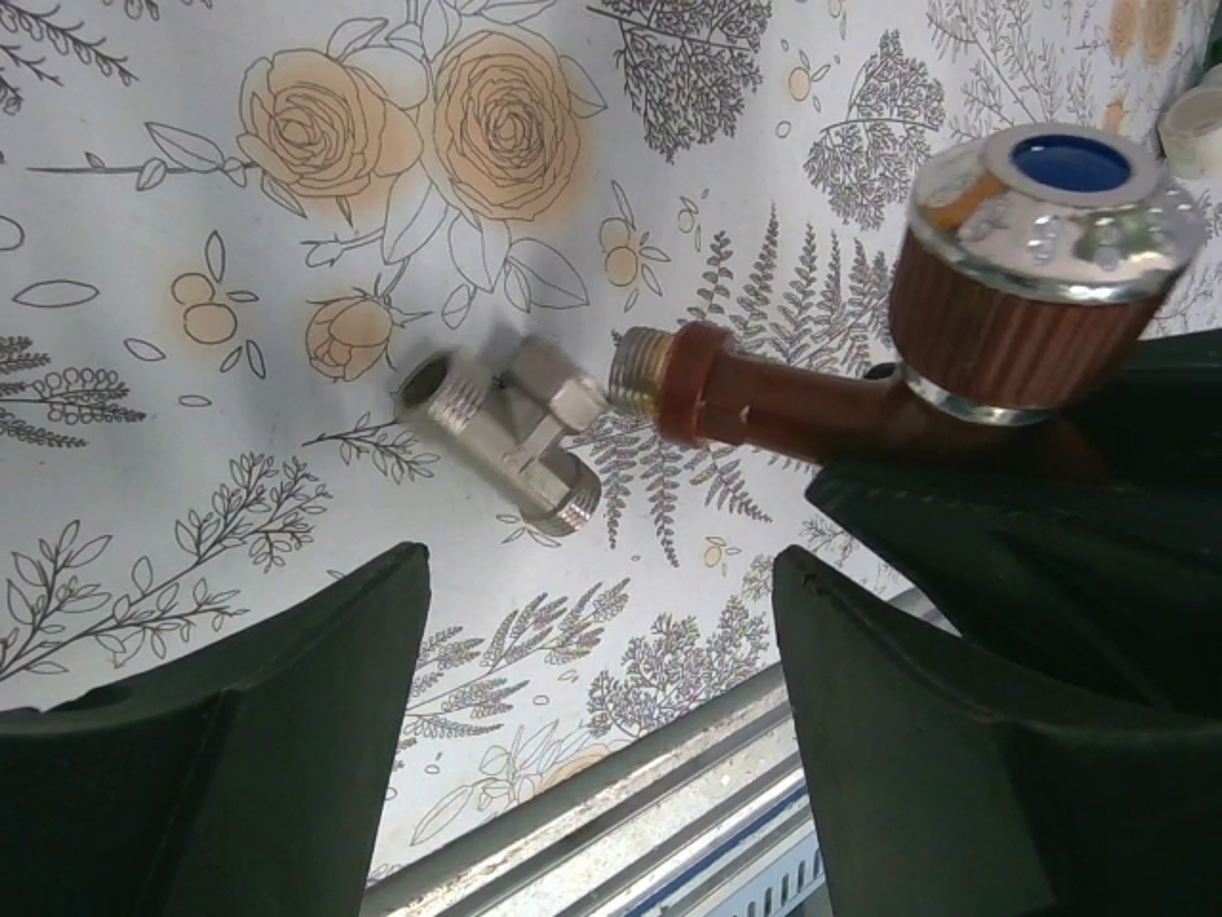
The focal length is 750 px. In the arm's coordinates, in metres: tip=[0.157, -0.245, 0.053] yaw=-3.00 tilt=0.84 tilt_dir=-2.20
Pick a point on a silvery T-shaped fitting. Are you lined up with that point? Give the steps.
Silvery T-shaped fitting: pixel (506, 421)
Going straight down, the gripper lands at: (486, 499)
Gap right in the picture ≈ 0.001 m
Gap up in the picture ≈ 0.022 m
Picture right, in the arm's axes = (cos(yaw), sin(yaw)) = (cos(-3.00), sin(-3.00)) = (-0.990, -0.141)
Picture up, in the arm's axes = (-sin(yaw), cos(yaw)) = (0.141, -0.990)
Move = gap right × picture right + gap up × picture up = 0.001 × (-0.990, -0.141) + 0.022 × (0.141, -0.990) = (0.002, -0.022) m
Target = tip + move = (0.157, -0.245) + (0.002, -0.022) = (0.159, -0.267) m
Length of the move = √(0.002² + (-0.022)²) = 0.022 m
Lined up (within 0.02 m)? 0.022 ≥ 0.02, so no
